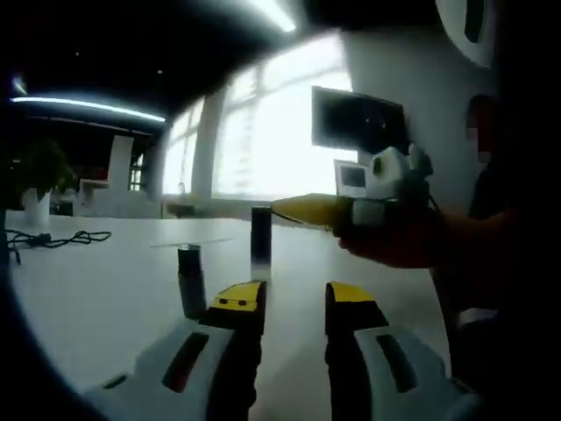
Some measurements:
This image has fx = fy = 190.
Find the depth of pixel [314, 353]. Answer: I'd say 13.7 cm.
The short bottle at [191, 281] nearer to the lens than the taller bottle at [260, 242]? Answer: Yes
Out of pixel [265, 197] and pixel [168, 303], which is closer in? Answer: Should be pixel [168, 303].
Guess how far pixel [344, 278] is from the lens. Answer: The camera is 32.5 cm from pixel [344, 278].
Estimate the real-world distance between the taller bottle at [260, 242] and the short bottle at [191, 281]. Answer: Around 13.2 cm.
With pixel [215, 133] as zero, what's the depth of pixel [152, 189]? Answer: Around 157.1 cm deeper.
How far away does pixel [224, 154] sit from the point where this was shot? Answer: Its depth is about 204.8 cm.
